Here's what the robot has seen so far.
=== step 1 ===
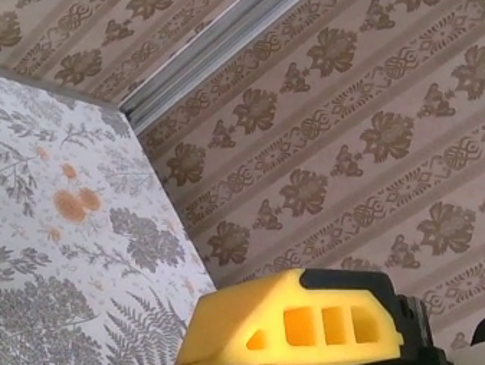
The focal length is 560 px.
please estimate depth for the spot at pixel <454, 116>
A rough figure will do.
71 cm
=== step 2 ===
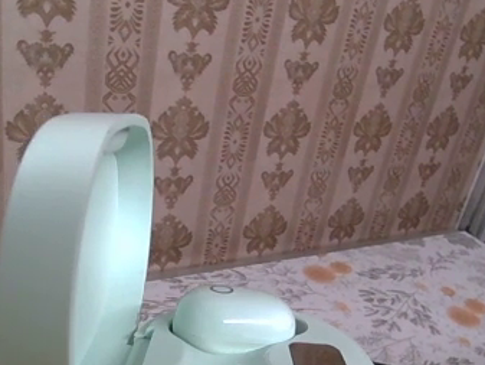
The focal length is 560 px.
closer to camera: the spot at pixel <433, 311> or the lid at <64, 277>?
The lid at <64, 277>
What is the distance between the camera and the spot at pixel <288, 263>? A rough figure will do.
71 cm
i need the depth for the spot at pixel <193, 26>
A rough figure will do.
57 cm
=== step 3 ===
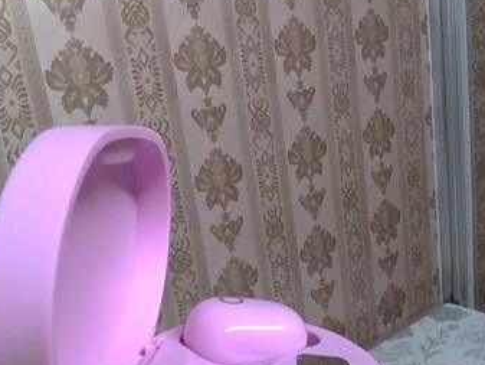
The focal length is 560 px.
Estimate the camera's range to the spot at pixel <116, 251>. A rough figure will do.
9 cm
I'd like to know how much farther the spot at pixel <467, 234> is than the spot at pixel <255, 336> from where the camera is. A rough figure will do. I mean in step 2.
82 cm
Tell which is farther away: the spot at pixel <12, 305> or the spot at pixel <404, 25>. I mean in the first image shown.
The spot at pixel <404, 25>
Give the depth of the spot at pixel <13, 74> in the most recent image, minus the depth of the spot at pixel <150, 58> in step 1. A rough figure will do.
-30 cm
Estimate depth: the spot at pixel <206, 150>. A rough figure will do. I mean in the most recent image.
65 cm
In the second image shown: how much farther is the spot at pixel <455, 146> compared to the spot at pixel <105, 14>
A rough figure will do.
34 cm
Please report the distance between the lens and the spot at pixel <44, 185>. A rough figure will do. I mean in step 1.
58 cm
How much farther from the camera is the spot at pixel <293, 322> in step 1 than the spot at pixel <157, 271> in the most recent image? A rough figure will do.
4 cm
